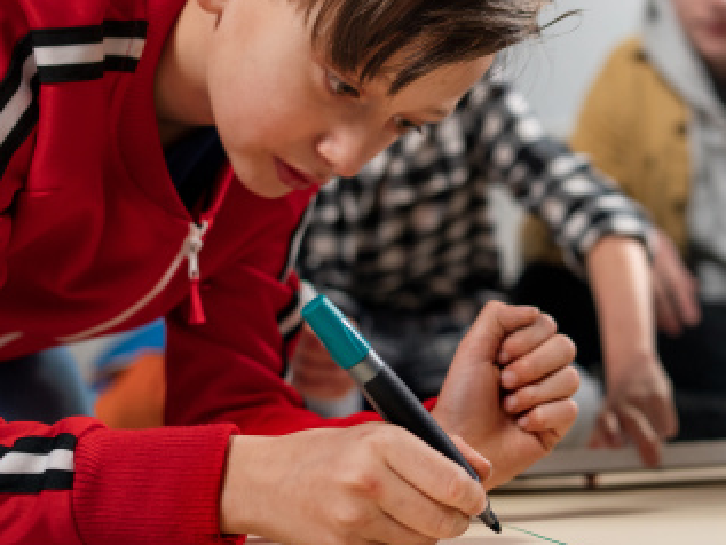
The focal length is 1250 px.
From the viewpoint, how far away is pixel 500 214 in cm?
172

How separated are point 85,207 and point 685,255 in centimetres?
115

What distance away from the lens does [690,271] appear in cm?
168

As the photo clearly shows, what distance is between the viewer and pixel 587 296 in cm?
155

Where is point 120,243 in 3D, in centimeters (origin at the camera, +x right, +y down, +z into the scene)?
(-14, -2, 74)

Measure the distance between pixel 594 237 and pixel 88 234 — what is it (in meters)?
0.61

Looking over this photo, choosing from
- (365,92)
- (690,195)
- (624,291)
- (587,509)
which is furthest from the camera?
(690,195)

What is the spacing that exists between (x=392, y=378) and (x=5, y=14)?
0.92 ft

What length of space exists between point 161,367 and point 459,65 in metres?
0.71

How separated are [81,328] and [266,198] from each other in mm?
152

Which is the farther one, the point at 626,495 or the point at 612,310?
the point at 612,310

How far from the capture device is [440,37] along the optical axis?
59 cm

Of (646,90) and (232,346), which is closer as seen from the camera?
(232,346)

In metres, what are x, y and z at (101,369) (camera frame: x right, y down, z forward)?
(-0.31, 0.12, 1.52)

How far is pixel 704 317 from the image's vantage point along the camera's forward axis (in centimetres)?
162

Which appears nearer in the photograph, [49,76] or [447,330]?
[49,76]

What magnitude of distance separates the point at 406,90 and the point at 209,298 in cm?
30

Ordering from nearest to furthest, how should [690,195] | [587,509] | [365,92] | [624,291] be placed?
1. [365,92]
2. [587,509]
3. [624,291]
4. [690,195]

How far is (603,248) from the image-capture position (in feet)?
3.91

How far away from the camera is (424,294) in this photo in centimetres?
138

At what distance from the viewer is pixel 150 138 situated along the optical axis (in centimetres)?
71

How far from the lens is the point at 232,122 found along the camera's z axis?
2.18 feet

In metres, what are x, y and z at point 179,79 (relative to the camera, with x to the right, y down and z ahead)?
(-0.10, -0.11, 0.72)
